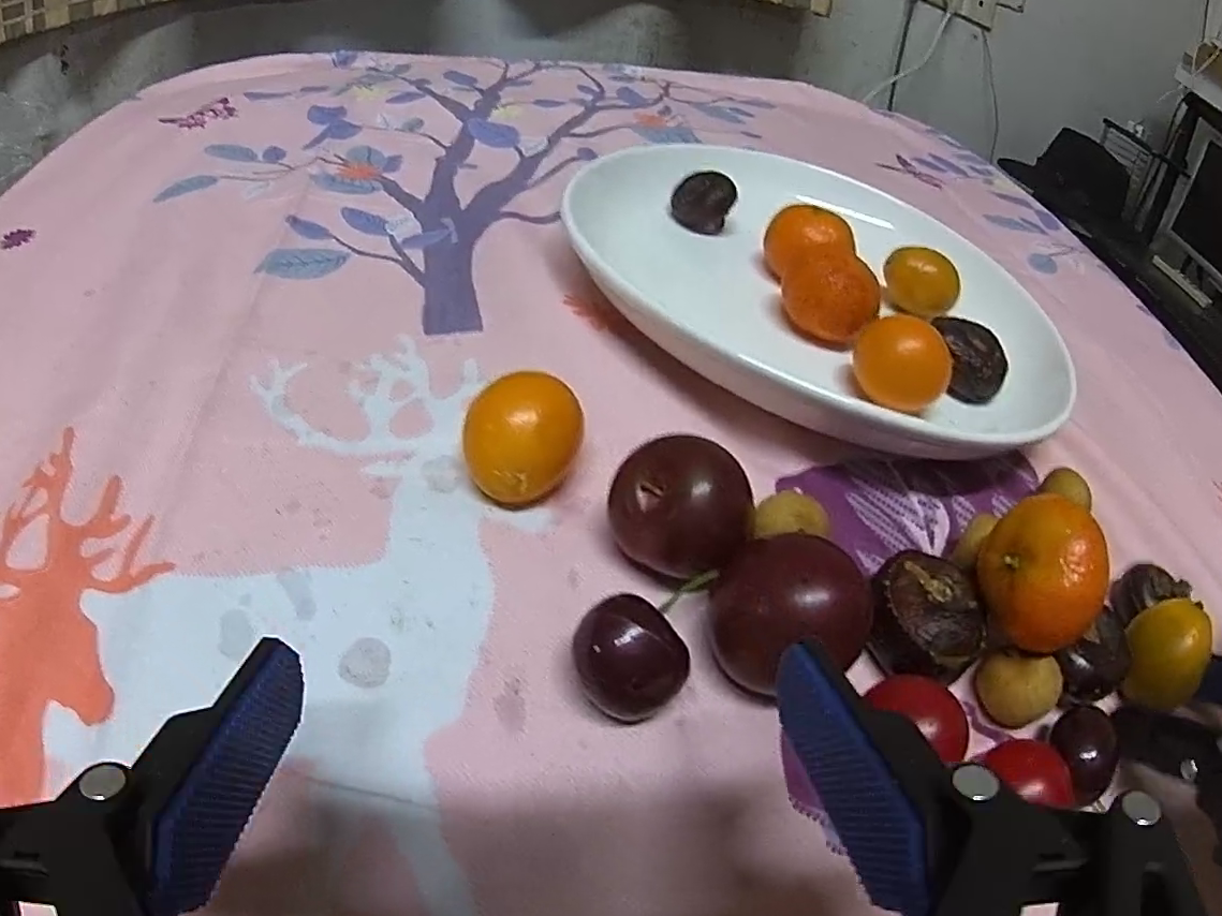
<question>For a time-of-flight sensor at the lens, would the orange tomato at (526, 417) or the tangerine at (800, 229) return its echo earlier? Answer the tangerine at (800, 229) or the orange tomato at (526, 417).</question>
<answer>the orange tomato</answer>
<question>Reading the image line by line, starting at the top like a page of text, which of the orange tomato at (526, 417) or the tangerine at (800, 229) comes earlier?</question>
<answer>the tangerine</answer>
